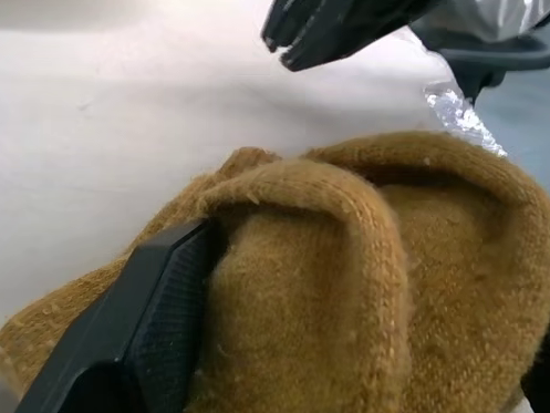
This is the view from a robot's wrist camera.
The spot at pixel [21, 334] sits 9 cm from the camera.
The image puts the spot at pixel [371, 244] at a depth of 7 cm.
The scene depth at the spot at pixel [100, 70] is 17 cm.
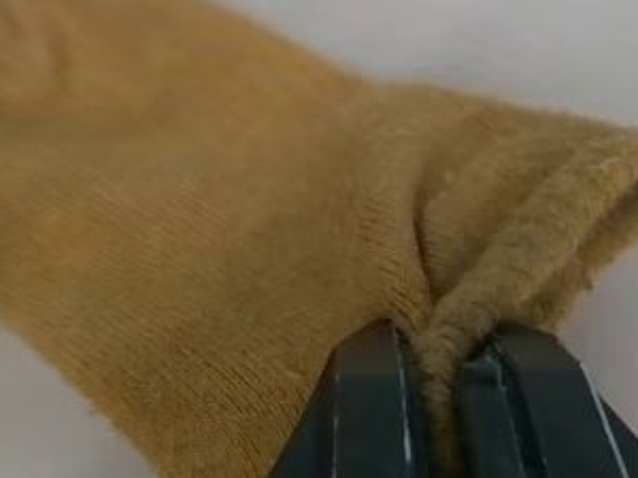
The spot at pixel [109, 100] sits 15 cm from the camera.
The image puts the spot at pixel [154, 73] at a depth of 15 cm.
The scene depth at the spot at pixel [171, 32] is 16 cm.
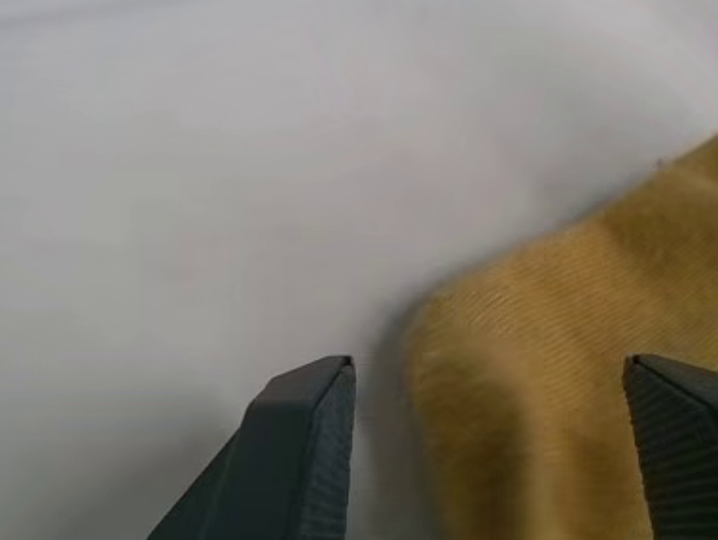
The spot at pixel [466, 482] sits 11 cm from the camera.
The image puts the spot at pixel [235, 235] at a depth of 13 cm.
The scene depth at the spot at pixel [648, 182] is 16 cm.
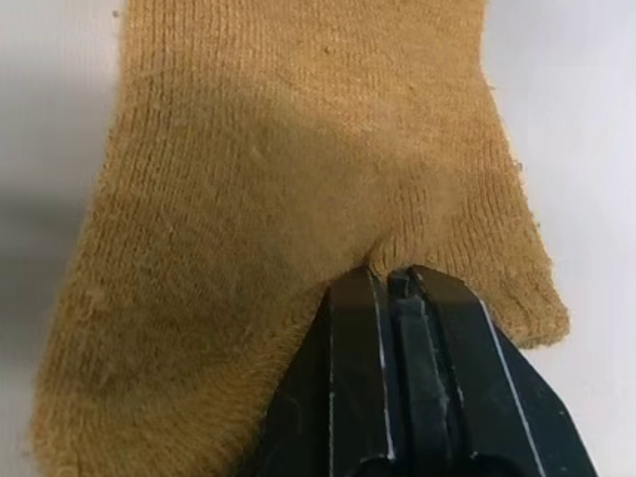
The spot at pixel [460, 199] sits 11 cm from the camera.
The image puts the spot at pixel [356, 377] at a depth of 7 cm.
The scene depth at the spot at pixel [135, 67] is 8 cm.
